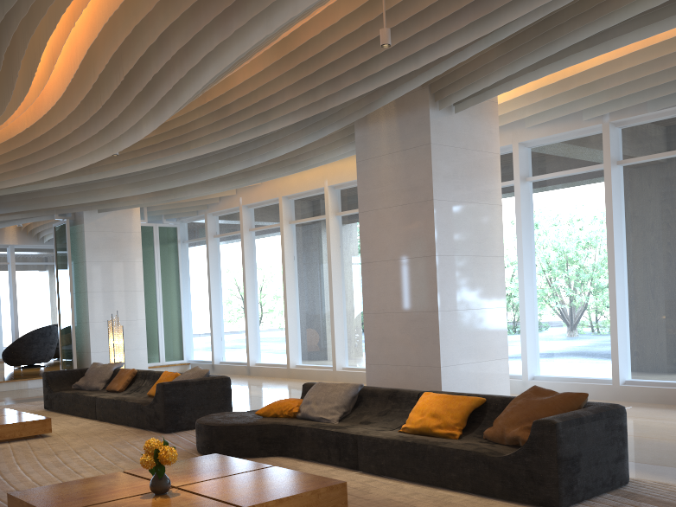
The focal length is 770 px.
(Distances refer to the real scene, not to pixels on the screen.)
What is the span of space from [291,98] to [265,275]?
7.41 meters

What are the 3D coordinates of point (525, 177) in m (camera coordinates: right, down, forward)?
(2.61, -1.05, 10.77)

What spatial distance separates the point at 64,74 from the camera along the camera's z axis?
8871 millimetres

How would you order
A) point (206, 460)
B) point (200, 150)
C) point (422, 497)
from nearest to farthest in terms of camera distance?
1. point (422, 497)
2. point (206, 460)
3. point (200, 150)

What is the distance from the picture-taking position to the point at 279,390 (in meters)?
12.6

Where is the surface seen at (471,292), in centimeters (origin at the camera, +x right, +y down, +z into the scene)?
(156, 45, 894)

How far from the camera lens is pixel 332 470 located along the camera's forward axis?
6194 mm

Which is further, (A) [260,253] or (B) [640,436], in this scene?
(A) [260,253]

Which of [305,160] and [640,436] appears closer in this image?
[640,436]

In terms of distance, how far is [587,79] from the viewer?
9.12m

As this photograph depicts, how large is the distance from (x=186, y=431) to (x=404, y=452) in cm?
378

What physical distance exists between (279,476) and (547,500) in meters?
1.77

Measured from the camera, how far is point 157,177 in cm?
1335

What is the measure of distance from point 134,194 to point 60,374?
3862 millimetres

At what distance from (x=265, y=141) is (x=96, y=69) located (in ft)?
10.2

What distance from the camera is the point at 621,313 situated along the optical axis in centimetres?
958

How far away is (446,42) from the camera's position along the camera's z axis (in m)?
6.80

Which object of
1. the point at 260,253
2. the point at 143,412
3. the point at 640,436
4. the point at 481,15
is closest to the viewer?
the point at 481,15

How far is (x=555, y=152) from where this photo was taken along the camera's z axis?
10.5 m

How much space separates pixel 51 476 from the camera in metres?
6.53

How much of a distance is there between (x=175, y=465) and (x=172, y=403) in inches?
118

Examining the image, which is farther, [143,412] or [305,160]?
[305,160]

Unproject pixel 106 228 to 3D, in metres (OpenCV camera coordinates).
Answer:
(-4.83, -0.50, 16.23)
